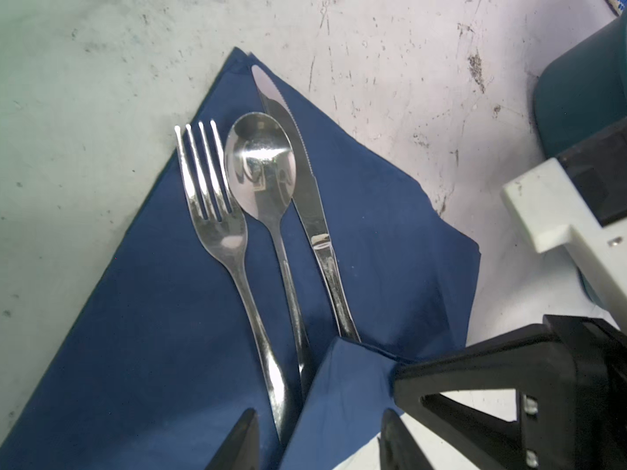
Must the jaws be moved left so they line up with the fork? (Y/N) Y
How far forward of the tool tip is the fork, along the tool axis? [mm] Use a full sentence. Along the gripper's pointing direction, the fork lies ahead of the fingertips by 71 mm.
In which direction and by how much should the end effector translate sideways to align with the napkin near <151, 381>? [mm] Use a full sentence. In the left-right direction, the napkin near <151, 381> is displaced from the claw by 72 mm left.
How far away from the viewer does the knife sit? [mm] Use a full sentence. The estimated depth of the knife from the camera is 159 mm.
What's the remaining forward stroke to the napkin near <151, 381>? [mm] Use a full sentence. Moving straight along its axis, the tool tip reaches the level of the napkin near <151, 381> after 30 mm.
